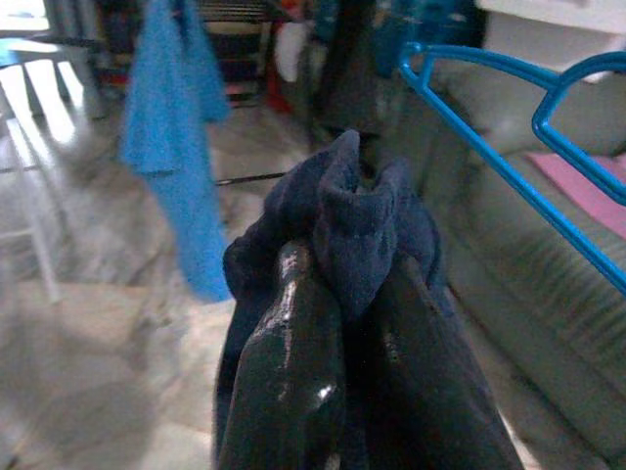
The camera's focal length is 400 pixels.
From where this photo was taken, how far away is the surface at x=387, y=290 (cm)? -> 6.7 cm
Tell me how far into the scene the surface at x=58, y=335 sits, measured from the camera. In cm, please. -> 89.4 cm
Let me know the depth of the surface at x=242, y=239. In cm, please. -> 11.5 cm
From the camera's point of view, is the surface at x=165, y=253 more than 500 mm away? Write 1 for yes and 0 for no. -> 1
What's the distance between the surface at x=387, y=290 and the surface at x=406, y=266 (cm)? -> 0.8 cm
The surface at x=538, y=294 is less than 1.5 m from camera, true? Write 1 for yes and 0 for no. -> 1
